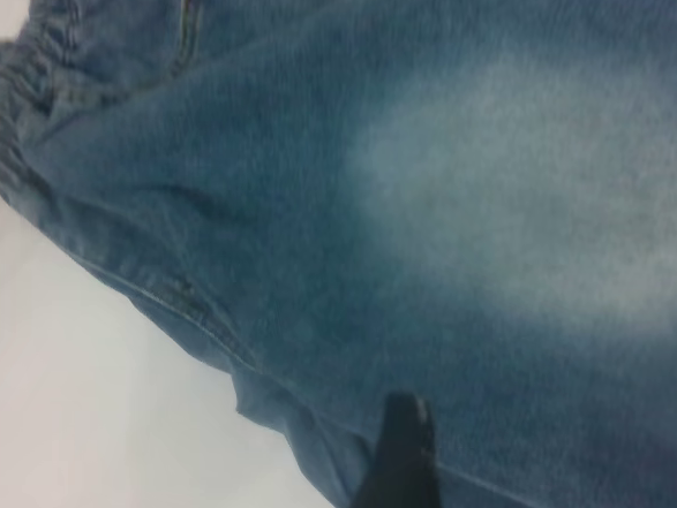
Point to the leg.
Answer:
[532,199]

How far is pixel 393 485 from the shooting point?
0.09m

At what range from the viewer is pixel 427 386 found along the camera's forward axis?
10.70 inches

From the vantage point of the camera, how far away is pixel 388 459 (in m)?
0.10

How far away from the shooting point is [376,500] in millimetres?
91
